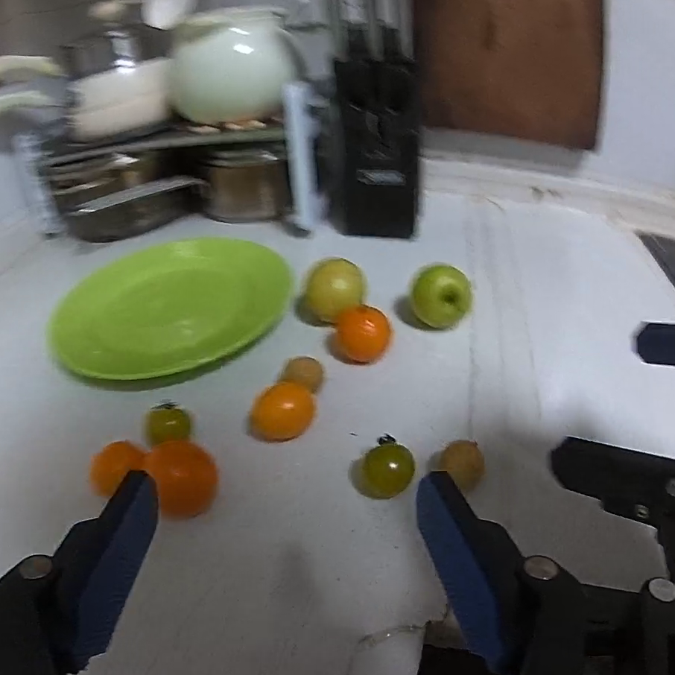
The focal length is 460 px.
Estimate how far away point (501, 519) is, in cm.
21.5
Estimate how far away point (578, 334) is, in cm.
32.6
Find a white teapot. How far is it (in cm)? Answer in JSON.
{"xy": [229, 69], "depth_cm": 39.1}
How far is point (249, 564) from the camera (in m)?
0.21
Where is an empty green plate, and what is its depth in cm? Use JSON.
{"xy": [173, 319], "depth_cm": 38.8}
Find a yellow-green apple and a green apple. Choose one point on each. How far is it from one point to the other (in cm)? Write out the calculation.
Yellow-green apple: at (335, 289), depth ≈ 34.1 cm
Green apple: at (439, 294), depth ≈ 32.4 cm
Difference across the image ≈ 7.7 cm
Depth difference = 34.1 - 32.4 = 1.7 cm
Total distance = √(difference across the image² + depth difference²) = √(7.7² + 1.7²) = 7.9 cm
